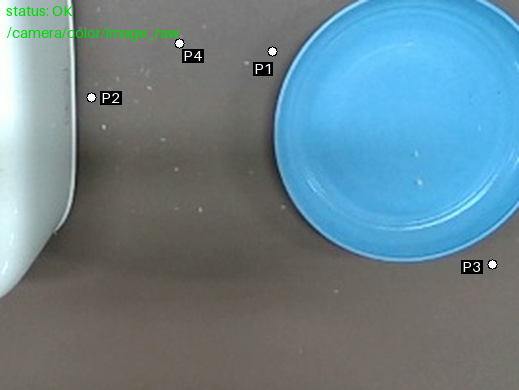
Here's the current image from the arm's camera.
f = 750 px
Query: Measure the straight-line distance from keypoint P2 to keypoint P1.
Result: 0.136m.
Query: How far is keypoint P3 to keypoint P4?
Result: 0.298m.
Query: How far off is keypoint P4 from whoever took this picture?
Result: 0.534m.
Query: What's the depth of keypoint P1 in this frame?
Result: 0.541m.
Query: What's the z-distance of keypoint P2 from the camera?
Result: 0.539m.
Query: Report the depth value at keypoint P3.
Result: 0.600m.
